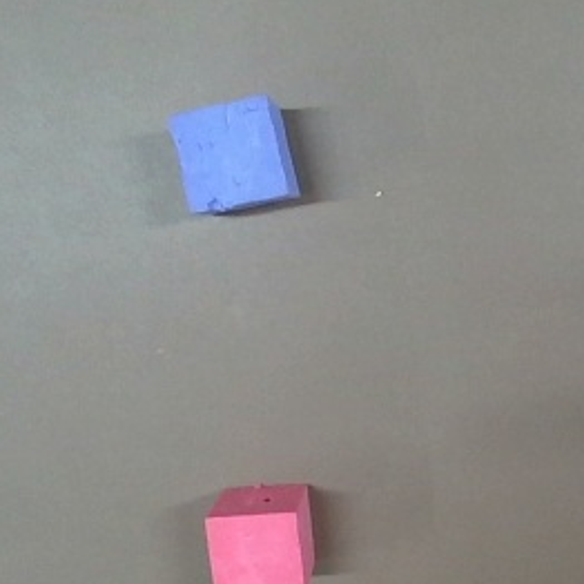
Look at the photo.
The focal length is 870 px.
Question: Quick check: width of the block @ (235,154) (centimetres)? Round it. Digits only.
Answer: 7

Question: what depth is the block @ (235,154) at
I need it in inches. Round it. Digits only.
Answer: 20

